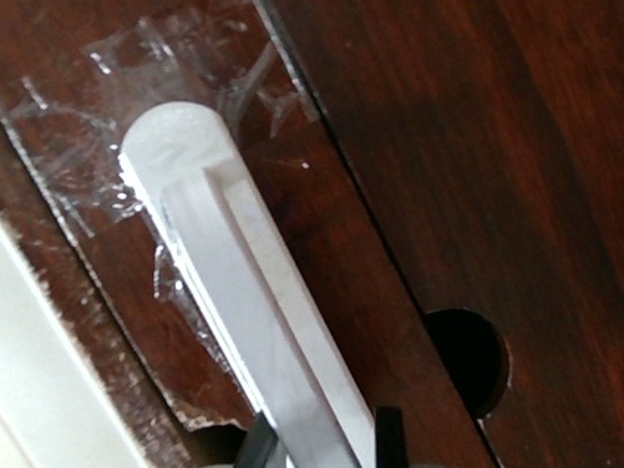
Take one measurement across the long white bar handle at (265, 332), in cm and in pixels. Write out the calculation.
Actual size ~ 2.7 cm
Edge pixels: (226, 355), (315, 305)
Size in the image = sqrt((315 - 226)**2 + (355 - 305)**2) = 102 px
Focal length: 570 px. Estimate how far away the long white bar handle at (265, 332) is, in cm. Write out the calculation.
Depth = focal length * actual size / size in the image = 570 * 2.7 / 102 = 15.1 cm
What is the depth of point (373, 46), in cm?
17.4
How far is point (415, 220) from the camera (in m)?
0.18
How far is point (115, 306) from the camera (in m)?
0.17
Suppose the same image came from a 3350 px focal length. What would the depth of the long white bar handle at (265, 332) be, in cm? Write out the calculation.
Depth = focal length * actual size / size in the image = 3350 * 2.7 / 102 = 88.7 cm
